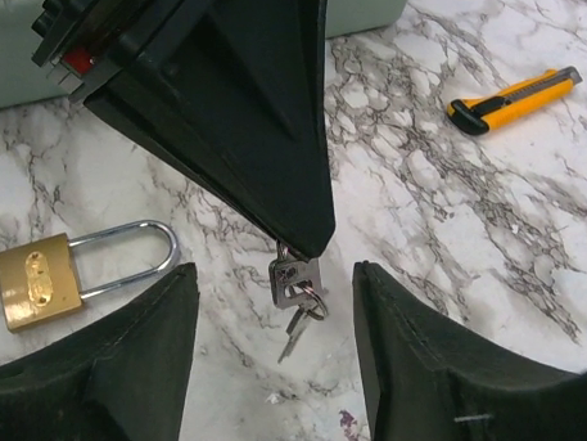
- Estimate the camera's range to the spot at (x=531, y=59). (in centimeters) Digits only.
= 49.2
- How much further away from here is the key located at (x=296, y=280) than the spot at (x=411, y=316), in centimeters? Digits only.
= 6.4
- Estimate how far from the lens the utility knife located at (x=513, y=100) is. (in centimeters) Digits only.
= 43.6
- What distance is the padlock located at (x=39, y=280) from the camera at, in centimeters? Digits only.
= 32.1
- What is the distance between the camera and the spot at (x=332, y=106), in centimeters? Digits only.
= 43.8
